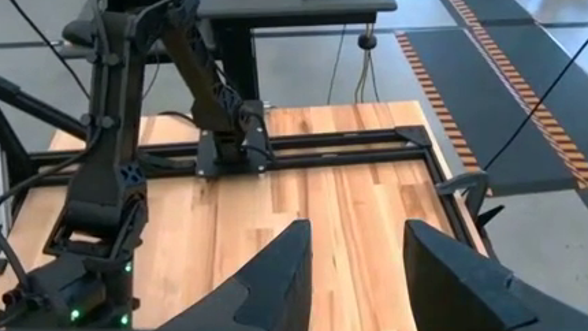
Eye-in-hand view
From this vantage point, how far off is the spot at (525, 28)? Round it. Reply in plain English.

Estimated at 123in.

Can you measure the spot at (335, 66) to the spot at (454, 268)? Round it. Reply in plain English.

The distance is about 108in.

dist the spot at (533, 298) to the spot at (525, 28)? Round it. Reply in plain English.

Around 143in.

the spot at (275, 322) or the spot at (148, 151) nearer to camera
Reply in plain English.

The spot at (275, 322) is the nearer one.

How far away from the viewer does the spot at (346, 167) sit? Round it. Reply in plain English.

Maybe 33in.

